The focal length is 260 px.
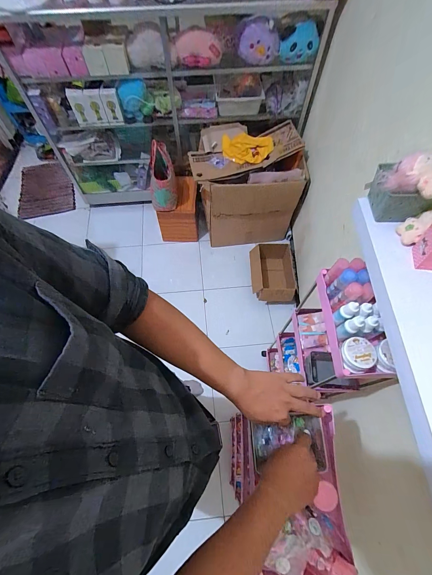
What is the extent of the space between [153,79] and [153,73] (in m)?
0.043

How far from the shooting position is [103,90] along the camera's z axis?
1.286 meters

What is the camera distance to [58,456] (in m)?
0.191

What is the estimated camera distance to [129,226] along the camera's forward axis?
2045mm

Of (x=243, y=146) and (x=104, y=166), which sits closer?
(x=243, y=146)

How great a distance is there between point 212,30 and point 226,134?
0.422 metres

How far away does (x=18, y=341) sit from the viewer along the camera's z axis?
0.192 m

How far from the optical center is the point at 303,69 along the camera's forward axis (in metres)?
1.476

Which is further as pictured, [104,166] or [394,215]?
[104,166]

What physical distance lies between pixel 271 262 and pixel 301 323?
866mm

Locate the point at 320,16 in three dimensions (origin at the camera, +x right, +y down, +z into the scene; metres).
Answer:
(0.459, -1.169, 1.261)

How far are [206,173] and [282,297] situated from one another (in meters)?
0.809

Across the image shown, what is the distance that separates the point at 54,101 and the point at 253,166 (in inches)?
39.67

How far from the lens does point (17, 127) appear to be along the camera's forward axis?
2.020 meters

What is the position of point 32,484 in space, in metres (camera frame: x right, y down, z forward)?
(-0.127, 0.139, 0.169)

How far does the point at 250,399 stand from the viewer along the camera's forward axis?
43.7 centimetres

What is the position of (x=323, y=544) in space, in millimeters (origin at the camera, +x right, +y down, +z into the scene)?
(187, 449, 411)

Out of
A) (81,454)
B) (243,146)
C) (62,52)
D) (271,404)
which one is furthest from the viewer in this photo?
(243,146)

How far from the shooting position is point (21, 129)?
6.600 feet

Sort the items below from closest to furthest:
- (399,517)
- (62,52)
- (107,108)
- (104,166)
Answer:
(399,517)
(62,52)
(107,108)
(104,166)

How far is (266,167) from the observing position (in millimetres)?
1503

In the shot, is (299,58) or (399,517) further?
(299,58)

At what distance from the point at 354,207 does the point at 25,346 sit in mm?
1709
